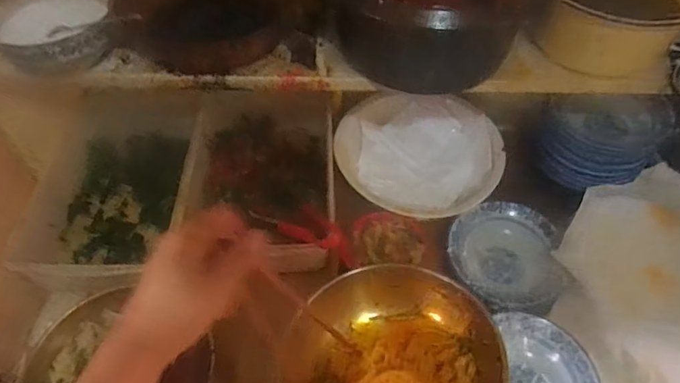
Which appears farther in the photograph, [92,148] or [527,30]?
[92,148]

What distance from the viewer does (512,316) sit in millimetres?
647

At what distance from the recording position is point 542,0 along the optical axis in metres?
0.565

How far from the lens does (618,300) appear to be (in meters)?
0.655

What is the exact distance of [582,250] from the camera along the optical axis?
2.231ft

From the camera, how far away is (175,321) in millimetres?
353

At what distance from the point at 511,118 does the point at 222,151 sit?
50.9 cm

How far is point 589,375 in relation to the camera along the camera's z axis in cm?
61.8

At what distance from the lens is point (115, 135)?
91.0 centimetres

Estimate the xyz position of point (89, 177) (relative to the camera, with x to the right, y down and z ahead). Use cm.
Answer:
(-41.0, -2.3, 85.1)

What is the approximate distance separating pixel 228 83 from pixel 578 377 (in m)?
0.549

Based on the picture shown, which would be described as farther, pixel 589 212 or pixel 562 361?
pixel 589 212

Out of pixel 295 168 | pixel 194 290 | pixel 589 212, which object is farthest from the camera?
pixel 295 168

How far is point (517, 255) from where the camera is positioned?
737 mm

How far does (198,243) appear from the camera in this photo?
369 mm

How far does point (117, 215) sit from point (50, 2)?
33.7 cm

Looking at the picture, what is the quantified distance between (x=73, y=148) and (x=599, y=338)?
827 mm

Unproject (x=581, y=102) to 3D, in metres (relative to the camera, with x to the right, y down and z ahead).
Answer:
(0.374, -0.139, 0.778)

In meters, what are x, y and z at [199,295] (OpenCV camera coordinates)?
(-0.098, 0.072, 0.363)

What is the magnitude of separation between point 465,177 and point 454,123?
9.7cm

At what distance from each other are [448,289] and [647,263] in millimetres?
315

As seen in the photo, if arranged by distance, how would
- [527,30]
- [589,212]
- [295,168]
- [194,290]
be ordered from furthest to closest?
[295,168] > [589,212] > [527,30] > [194,290]

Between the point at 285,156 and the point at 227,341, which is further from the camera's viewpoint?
the point at 285,156
